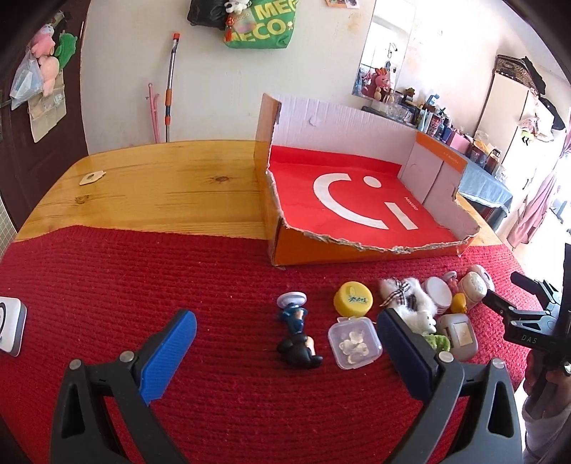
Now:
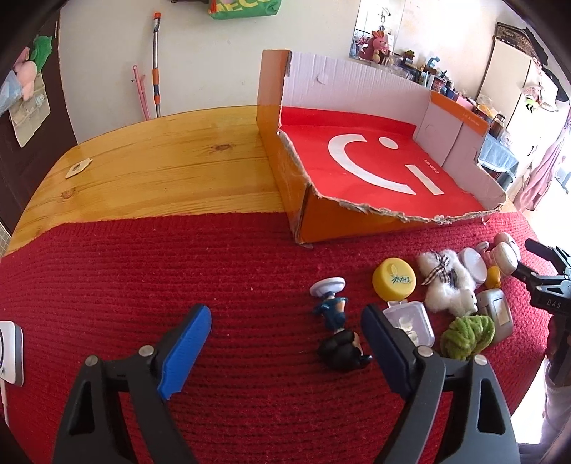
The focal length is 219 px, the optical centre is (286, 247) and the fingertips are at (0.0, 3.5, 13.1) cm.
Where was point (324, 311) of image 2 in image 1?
[285, 317]
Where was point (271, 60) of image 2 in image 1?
[267, 106]
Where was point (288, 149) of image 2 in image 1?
[271, 187]
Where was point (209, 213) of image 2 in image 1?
[204, 235]
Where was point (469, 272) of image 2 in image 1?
[431, 298]
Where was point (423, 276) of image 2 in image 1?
[382, 299]
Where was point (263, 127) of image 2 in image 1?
[258, 164]
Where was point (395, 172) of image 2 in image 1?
[373, 208]
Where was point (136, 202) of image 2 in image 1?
[143, 217]
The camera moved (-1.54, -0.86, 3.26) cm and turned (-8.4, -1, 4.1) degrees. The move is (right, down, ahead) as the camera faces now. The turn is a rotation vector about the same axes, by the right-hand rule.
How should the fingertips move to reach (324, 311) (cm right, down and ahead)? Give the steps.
Match in image 1: (285, 317)
Lens distortion: small
With the camera's turn undone = (285, 317) rotated by (8.4, 1, -4.1) degrees = (293, 283)
Parallax in x = 293 - 324 = -31 px
Pixels from centre = 293 - 286 = 7 px
Depth = (focal length · move right - pixels from centre · move ahead) / parallax = (219 · (-1.54) - 7 · 3.26) / (-31) = (-337.26 - 22.82) / (-31) = -360.08 / (-31) = 11.6 cm
Right of the camera = (x - centre x) · depth / focal length = (324 - 286) · 11.6 / 219 = 2.0 cm
Down from the camera = (y - centre y) · depth / focal length = (311 - 247) · 11.6 / 219 = 3.4 cm
Offset = (right, down, depth) - fingertips = (2.0, 3.4, 11.6) - (0.0, 3.5, 13.1) = (2.0, -0.1, -1.5) cm
If I closed now, would that point be between the fingertips? maybe
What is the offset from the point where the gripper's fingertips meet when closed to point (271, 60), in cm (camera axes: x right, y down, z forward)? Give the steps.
Match in image 1: (267, 106)
Lens distortion: large, but it mostly cancels out here
With the camera's turn undone = (267, 106) rotated by (8.4, 1, -4.1) degrees = (256, 58)
Parallax in x = 256 - 271 = -15 px
Pixels from centre = 256 - 286 = -30 px
Depth = (focal length · move right - pixels from centre · move ahead) / parallax = (219 · (-1.54) - (-30) · 3.26) / (-15) = (-337.26 - (-97.8)) / (-15) = -239.46 / (-15) = 16.0 cm
Right of the camera ≈ -1.5 cm
Down from the camera ≈ -18.8 cm
Offset = (right, down, depth) - fingertips = (-1.5, -18.8, 16.0) - (0.0, 3.5, 13.1) = (-1.5, -22.3, 2.9) cm
If I closed now, would that point be between the fingertips? no
